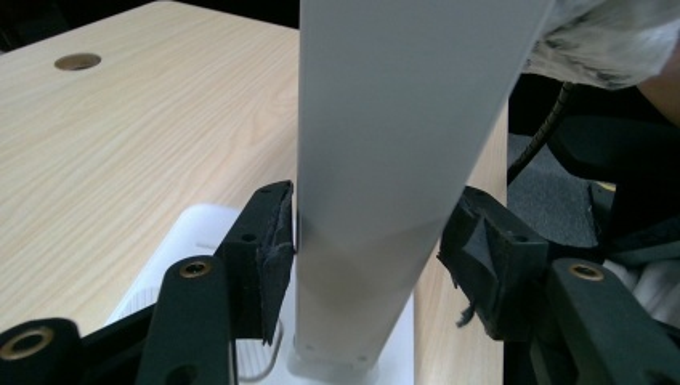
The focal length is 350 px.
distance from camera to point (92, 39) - 47.1cm
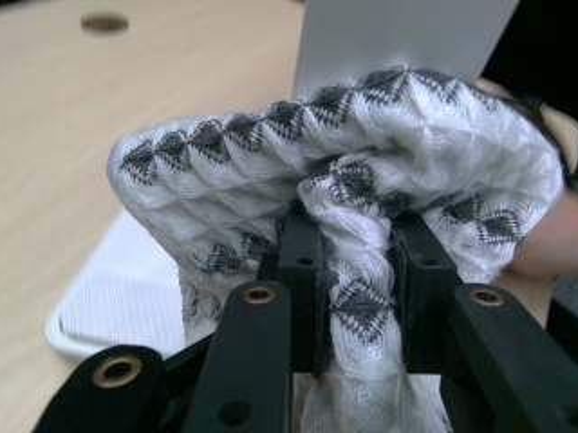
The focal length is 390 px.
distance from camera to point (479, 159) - 8.6cm
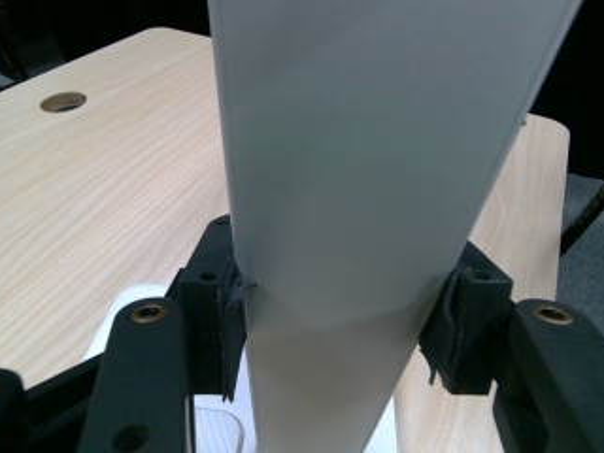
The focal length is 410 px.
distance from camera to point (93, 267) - 28.8cm
